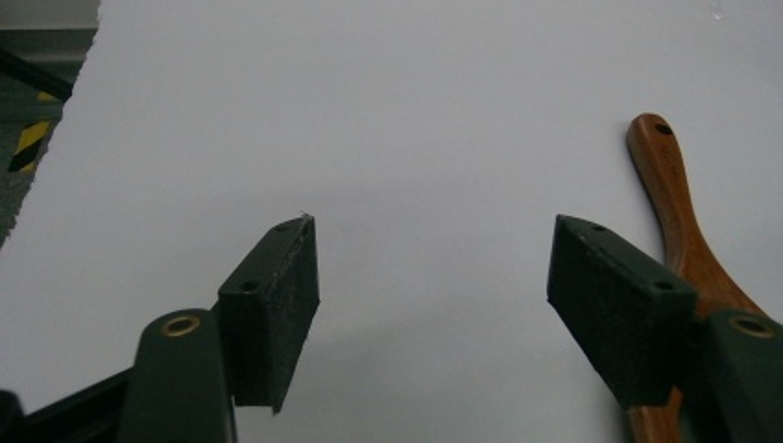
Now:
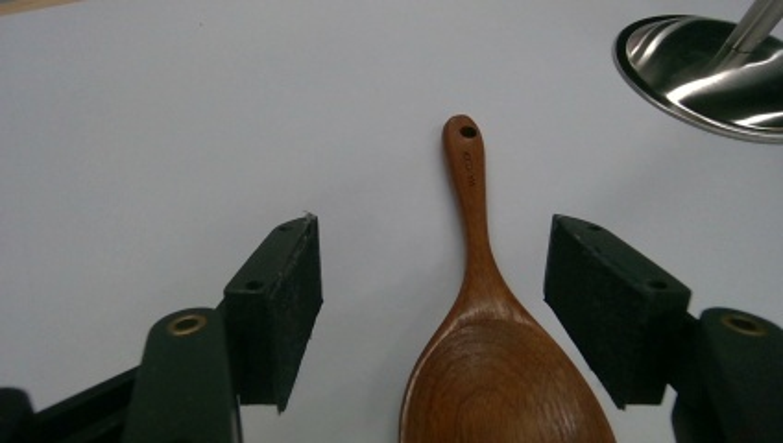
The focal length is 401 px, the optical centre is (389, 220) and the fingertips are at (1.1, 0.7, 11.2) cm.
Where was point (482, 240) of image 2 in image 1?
[693, 227]
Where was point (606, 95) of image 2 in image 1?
out of view
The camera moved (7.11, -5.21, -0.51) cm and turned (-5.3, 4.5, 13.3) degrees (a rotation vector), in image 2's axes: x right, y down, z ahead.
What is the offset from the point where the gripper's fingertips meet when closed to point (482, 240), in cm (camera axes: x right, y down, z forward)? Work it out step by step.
Same point in image 1: (693, 227)
Lens distortion: small
Corrected for the turn = (693, 227) rotated by (5.3, -4.5, -13.3) degrees = (639, 127)
Parallax in x = 639 - 482 = 157 px
Pixels from centre = 639 - 389 = 250 px
Depth = (focal length × move right - pixels from centre × move ahead) / parallax = (401 × 7.11 - 250 × (-0.51)) / 157 = (2851.11 - (-127.5)) / 157 = 2978.61 / 157 = 19.0 cm
Right of the camera = (x - centre x) × depth / focal length = (482 - 389) × 19.0 / 401 = 4.4 cm
Down from the camera = (y - centre y) × depth / focal length = (240 - 220) × 19.0 / 401 = 0.9 cm
Offset = (right, down, depth) - fingertips = (4.4, 0.9, 19.0) - (1.1, 0.7, 11.2) = (3.3, 0.2, 7.8) cm
Between the fingers? no
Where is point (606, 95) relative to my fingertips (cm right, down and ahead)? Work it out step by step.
Same point in image 1: out of view, so can't triangulate
Depth by eye ≈ 26.6 cm
Right of the camera ≈ 14.5 cm
Down from the camera ≈ -8.4 cm
Offset = (right, down, depth) - fingertips = (14.5, -8.4, 26.6) - (1.1, 0.7, 11.2) = (13.4, -9.1, 15.4) cm
Between the fingers? no
